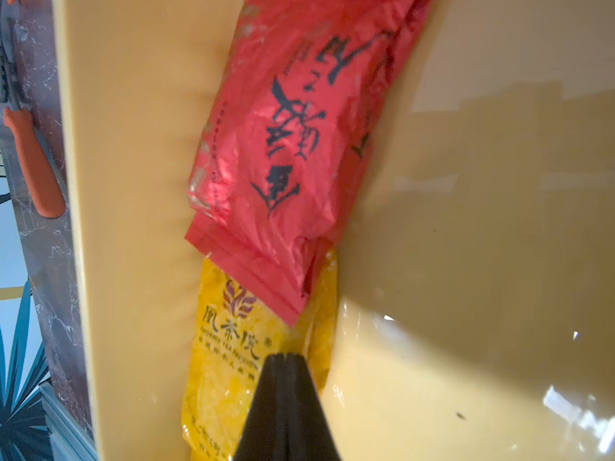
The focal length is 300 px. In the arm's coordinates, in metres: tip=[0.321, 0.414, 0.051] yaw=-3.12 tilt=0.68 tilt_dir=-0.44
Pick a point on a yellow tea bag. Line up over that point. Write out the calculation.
Yellow tea bag: at (227, 352)
Going straight down, the gripper lands at: (316, 336)
Gap right in the picture ~ -0.024 m
Gap up in the picture ~ -0.004 m
Picture right, in the arm's axes = (cos(yaw), sin(yaw)) = (cos(-3.12), sin(-3.12)) = (-1.000, -0.022)
Picture up, in the arm's axes = (-sin(yaw), cos(yaw)) = (0.022, -1.000)
Move = gap right * picture right + gap up * picture up = -0.024 * (-1.000, -0.022) + (-0.004) * (0.022, -1.000) = (0.024, 0.005) m
New position = tip + move = (0.321, 0.414) + (0.024, 0.005) = (0.345, 0.419) m
Length of the move = sqrt(0.024**2 + 0.005**2) = 0.025 m
Lined up before moving (within 0.02 m)? 0.025 >= 0.02, so no
